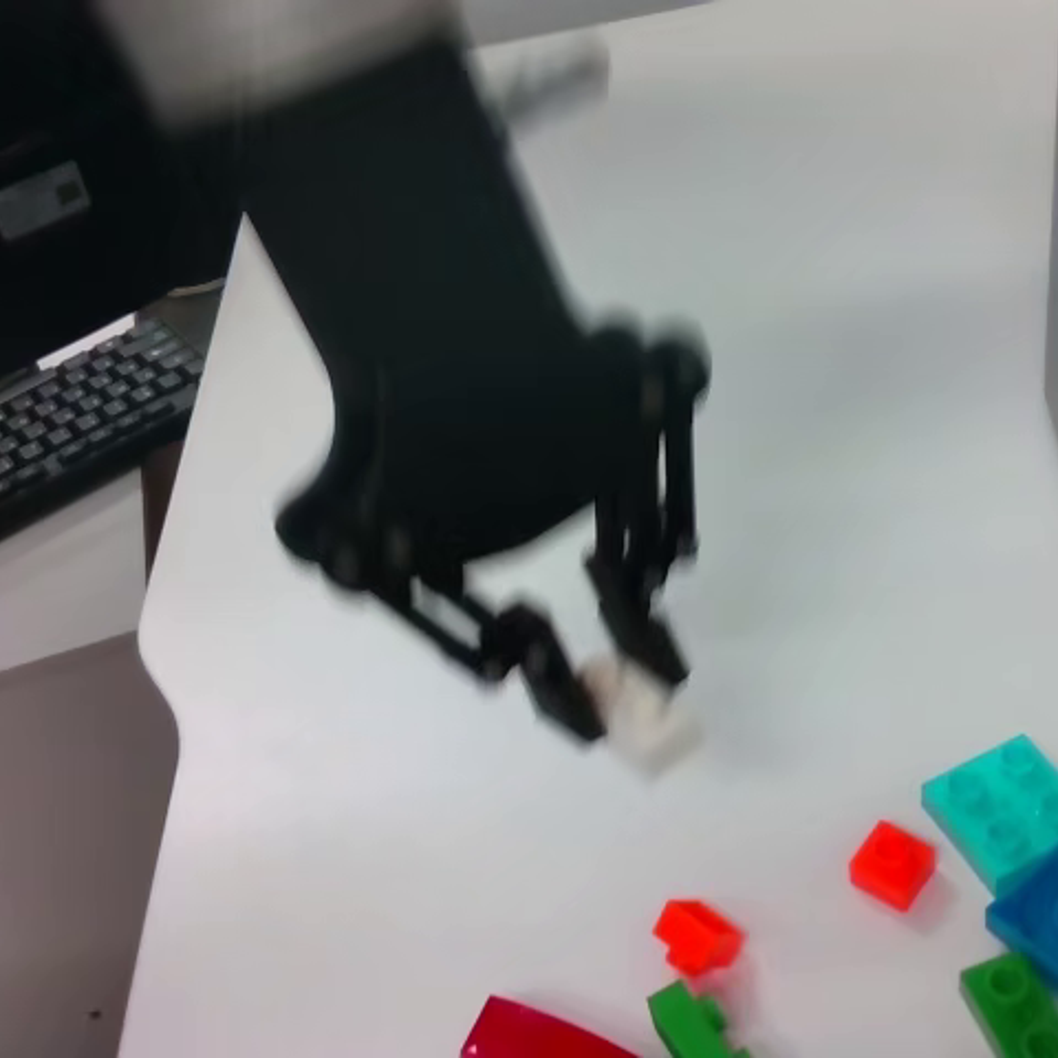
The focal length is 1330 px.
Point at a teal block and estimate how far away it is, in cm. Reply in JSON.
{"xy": [1008, 810], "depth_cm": 32.6}
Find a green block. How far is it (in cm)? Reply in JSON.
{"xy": [1001, 990], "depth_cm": 29.9}
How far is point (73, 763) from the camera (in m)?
0.775
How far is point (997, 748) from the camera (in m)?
0.338
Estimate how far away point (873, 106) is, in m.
0.599
